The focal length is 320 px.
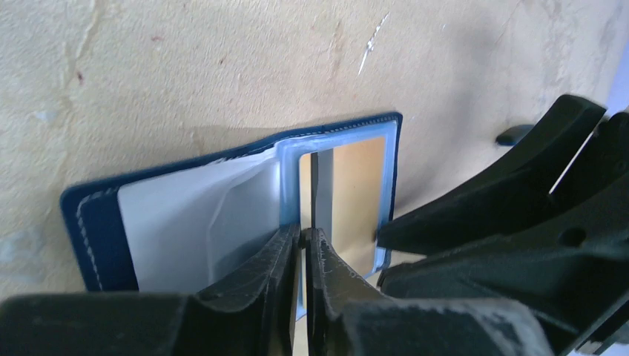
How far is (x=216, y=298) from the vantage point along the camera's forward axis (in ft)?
0.23

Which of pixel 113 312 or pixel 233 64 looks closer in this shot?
pixel 113 312

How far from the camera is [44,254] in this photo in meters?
0.10

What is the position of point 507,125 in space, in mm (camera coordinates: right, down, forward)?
(179, -51, 301)

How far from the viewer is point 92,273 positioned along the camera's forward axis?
102 millimetres

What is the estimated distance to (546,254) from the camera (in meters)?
0.12

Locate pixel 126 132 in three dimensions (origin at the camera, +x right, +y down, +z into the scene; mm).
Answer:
(-61, -15, 100)

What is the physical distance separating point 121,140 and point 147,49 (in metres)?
0.03

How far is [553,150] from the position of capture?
0.15m

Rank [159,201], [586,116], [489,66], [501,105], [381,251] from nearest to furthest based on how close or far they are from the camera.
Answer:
[159,201] → [586,116] → [381,251] → [489,66] → [501,105]

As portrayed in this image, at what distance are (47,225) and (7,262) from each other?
0.52 inches

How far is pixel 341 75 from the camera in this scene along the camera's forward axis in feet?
0.50

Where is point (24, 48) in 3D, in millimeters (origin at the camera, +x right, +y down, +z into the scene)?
(-75, -33, 81)

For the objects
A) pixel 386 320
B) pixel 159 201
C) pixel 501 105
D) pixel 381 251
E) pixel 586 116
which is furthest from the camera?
pixel 501 105

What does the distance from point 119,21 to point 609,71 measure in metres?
0.69

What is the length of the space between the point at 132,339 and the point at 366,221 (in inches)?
6.48

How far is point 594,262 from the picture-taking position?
0.13 meters

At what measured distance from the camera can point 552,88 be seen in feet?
1.17

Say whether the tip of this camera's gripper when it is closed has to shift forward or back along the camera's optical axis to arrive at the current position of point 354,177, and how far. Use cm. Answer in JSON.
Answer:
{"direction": "forward", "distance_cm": 2.3}

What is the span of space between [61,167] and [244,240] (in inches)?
2.75

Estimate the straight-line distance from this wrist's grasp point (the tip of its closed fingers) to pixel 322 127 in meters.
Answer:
0.05

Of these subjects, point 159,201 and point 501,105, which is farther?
point 501,105

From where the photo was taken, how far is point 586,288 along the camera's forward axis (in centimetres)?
13.0

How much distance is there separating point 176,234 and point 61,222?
0.112ft

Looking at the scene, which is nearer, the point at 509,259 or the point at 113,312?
the point at 113,312

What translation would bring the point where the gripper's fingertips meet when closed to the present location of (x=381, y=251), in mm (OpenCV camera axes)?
(48, 22, 57)

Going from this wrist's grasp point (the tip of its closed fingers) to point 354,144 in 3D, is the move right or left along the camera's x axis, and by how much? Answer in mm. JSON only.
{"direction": "right", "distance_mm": 25}
